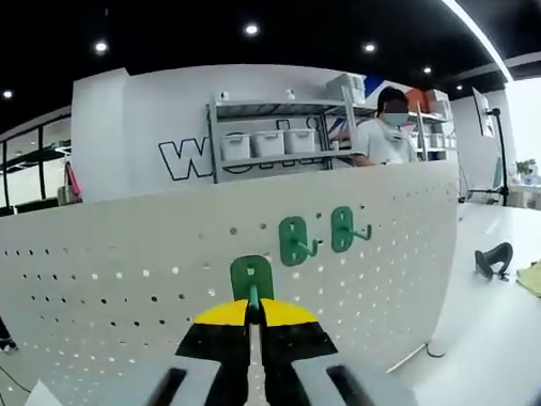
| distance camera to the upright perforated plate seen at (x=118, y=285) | 152 mm |
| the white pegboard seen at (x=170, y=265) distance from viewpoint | 165 mm |
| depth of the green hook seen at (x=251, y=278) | 126 mm |
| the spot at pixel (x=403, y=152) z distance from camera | 1427 mm |
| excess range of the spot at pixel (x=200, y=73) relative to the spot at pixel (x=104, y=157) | 428 mm |
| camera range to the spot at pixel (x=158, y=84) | 2186 mm |
